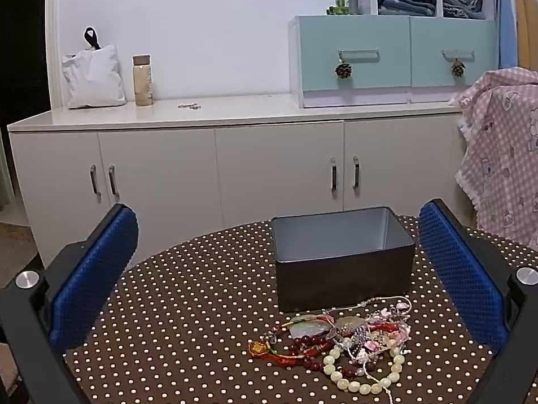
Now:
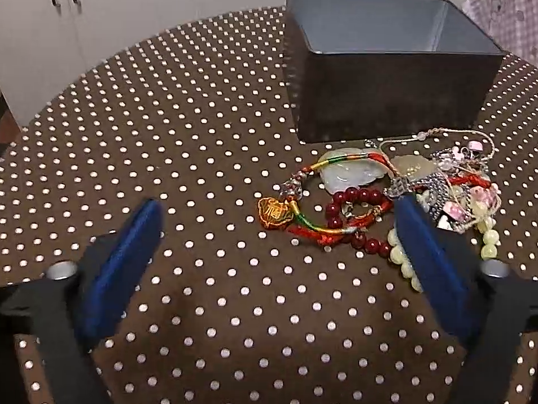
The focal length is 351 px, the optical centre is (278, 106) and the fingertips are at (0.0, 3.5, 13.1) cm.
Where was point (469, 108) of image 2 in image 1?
[404, 282]
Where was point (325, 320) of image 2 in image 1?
[282, 402]
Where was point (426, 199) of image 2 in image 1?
[352, 340]
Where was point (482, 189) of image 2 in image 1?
[397, 332]
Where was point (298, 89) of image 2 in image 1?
[277, 282]
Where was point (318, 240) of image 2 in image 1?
[281, 362]
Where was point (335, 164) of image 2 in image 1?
[297, 324]
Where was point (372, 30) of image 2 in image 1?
[335, 238]
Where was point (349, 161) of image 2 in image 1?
[306, 322]
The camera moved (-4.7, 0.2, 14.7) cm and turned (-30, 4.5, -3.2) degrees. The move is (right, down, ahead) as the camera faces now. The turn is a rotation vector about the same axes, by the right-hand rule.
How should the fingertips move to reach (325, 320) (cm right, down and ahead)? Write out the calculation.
Match in image 1: (282, 402)
Lens distortion: too large to triangulate
Depth ≈ 13.6 cm
Right of the camera ≈ 2.1 cm
Down from the camera ≈ 9.6 cm
From the fingertips = (right, down, depth) − fingertips = (2.1, 9.6, 13.6) − (0.0, 3.5, 13.1) = (2.1, 6.1, 0.5) cm
Between the fingers? no
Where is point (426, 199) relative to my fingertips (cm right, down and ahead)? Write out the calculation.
Match in image 1: (352, 340)
Lens distortion: large, but it mostly cancels out here
With the camera's turn undone = (352, 340) rotated by (30, -4.5, 3.2) degrees = (307, 130)
Disparity in x = 307 − 426 = -119 px
Pixels from centre = 307 − 278 = 29 px
Depth = (focal length × move right − pixels from centre × move ahead) ÷ disparity = (351 × (-4.7) − 29 × 14.7) ÷ (-119) = (-1649.7 − 426.3) ÷ (-119) = -2076 ÷ (-119) = 17.4 cm
Right of the camera ≈ 8.1 cm
Down from the camera ≈ 5.1 cm
From the fingertips = (right, down, depth) − fingertips = (8.1, 5.1, 17.4) − (0.0, 3.5, 13.1) = (8.1, 1.6, 4.3) cm
Between the fingers? no
